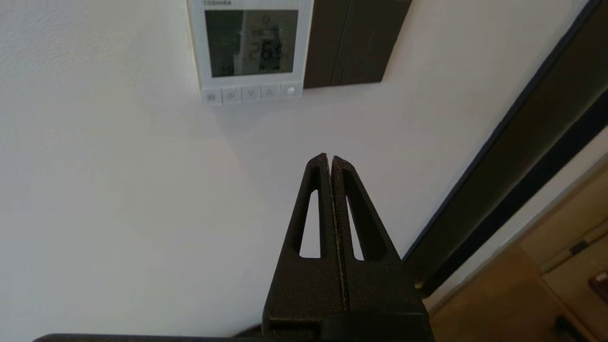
Need the farther of the point at (501, 242) and the point at (125, 204) from the camera. Answer in a sentence. -> Of the point at (501, 242) and the point at (125, 204), the one sitting further away is the point at (501, 242).
How far back is the point at (34, 309) relative to the point at (366, 289), as seen by the camera? Answer in a sentence. -> The difference in camera distance, the point at (34, 309) minus the point at (366, 289), is 337 millimeters.
Please tell me the depth of the point at (449, 124) as seen from the camera. Answer in a sentence. -> The distance between the lens and the point at (449, 124) is 404 millimeters.
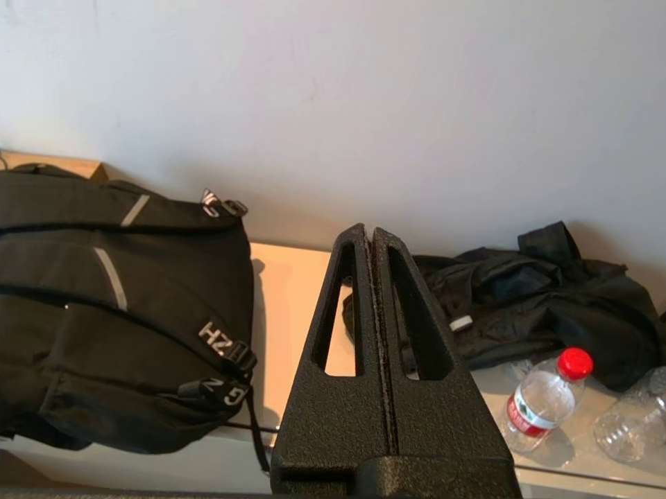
Need the farther of the point at (165, 278) and the point at (78, 54) from the camera. Answer in a sentence. -> Of the point at (165, 278) and the point at (78, 54), the one sitting further away is the point at (78, 54).
Please tell me the depth of the point at (237, 343) as seen from the camera. Answer in a sentence. -> The distance between the lens and the point at (237, 343) is 557 millimeters.
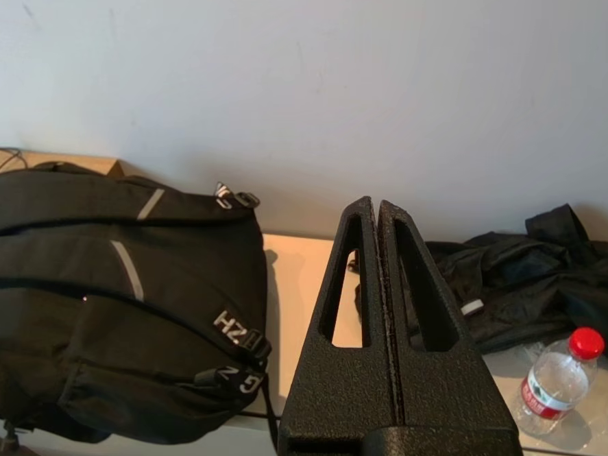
Need the farther of the point at (334, 25) and the point at (602, 239) from the camera. Answer in a sentence. -> Of the point at (334, 25) and the point at (602, 239), the one sitting further away is the point at (602, 239).
Please tell me the depth of the point at (86, 265) as seen from the camera. Answer in a sentence. -> The distance between the lens and the point at (86, 265) is 539 millimeters.
